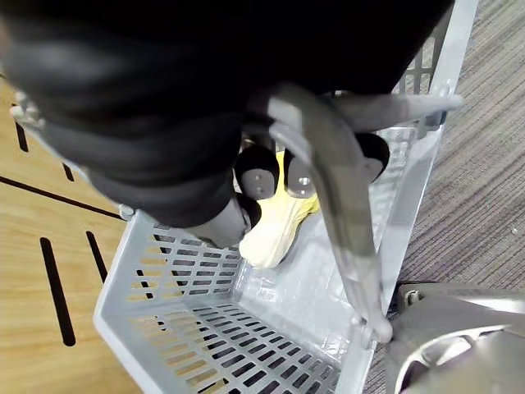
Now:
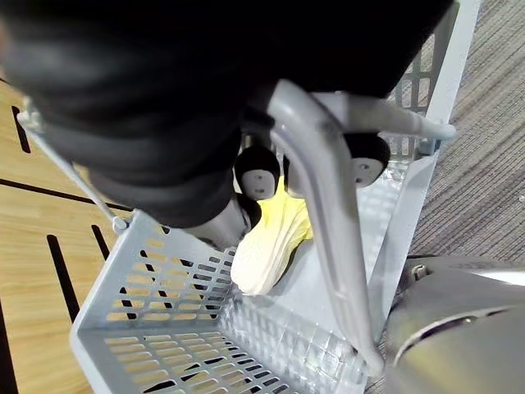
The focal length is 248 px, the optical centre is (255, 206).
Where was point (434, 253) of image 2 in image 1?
[433, 279]
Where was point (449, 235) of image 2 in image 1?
[447, 262]
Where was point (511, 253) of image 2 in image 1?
[506, 283]
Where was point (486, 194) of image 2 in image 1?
[482, 224]
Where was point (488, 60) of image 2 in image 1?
[480, 103]
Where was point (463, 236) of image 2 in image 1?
[461, 265]
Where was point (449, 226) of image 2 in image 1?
[448, 254]
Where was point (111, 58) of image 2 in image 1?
on the gripper
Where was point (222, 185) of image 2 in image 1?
on the gripper
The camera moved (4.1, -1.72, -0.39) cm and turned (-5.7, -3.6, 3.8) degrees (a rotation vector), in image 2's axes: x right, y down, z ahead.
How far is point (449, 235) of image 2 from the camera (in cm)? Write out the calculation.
Same point in image 1: (447, 262)
Lens distortion: small
With the camera's turn undone = (447, 262) rotated by (5.7, 3.6, -3.8) degrees = (473, 225)
Parallax in x = 473 - 449 = 24 px
Pixels from centre = 473 - 255 = 218 px
Depth = (focal length * move right - pixels from centre * move ahead) / parallax = (248 * 4.1 - 218 * (-0.39)) / 24 = (1016.8 - (-85.02)) / 24 = 1101.82 / 24 = 45.9 cm
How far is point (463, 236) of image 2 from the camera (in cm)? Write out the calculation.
Same point in image 1: (461, 265)
Lens distortion: small
With the camera's turn undone = (461, 265) rotated by (5.7, 3.6, -3.8) degrees = (488, 227)
Parallax in x = 488 - 463 = 25 px
Pixels from centre = 488 - 255 = 233 px
Depth = (focal length * move right - pixels from centre * move ahead) / parallax = (248 * 4.1 - 233 * (-0.39)) / 25 = (1016.8 - (-90.87)) / 25 = 1107.67 / 25 = 44.3 cm
